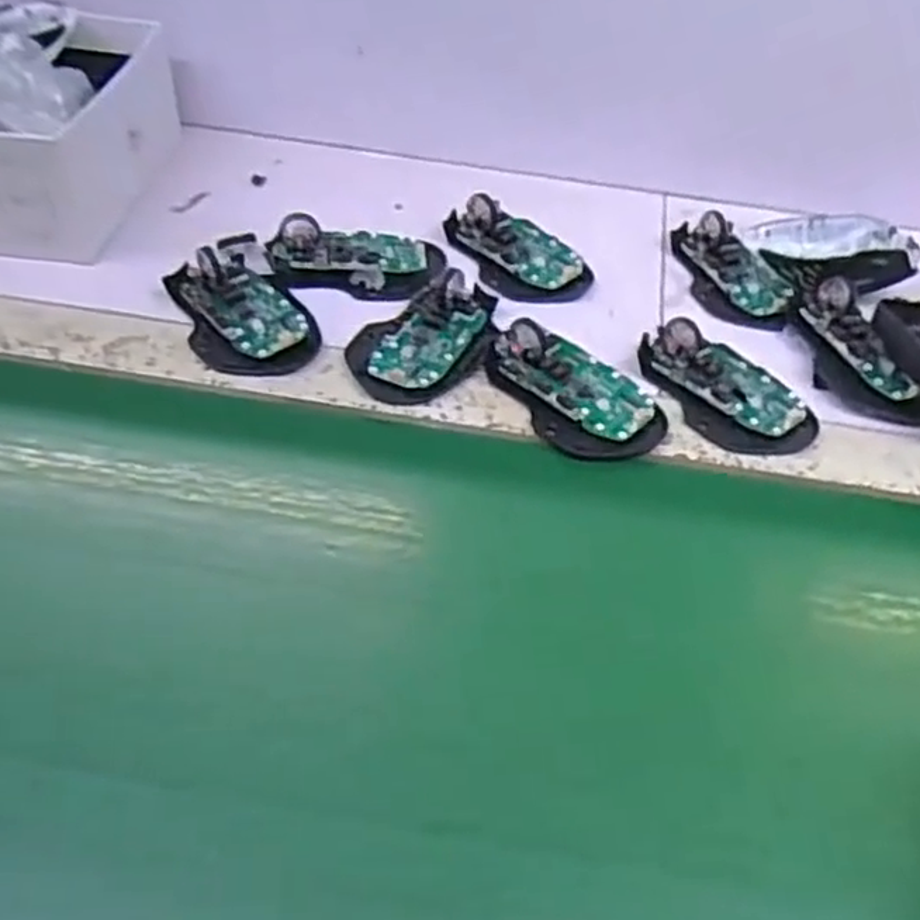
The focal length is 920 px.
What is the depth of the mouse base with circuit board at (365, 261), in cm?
61.1
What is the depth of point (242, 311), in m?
0.549
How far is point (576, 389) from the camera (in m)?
0.519
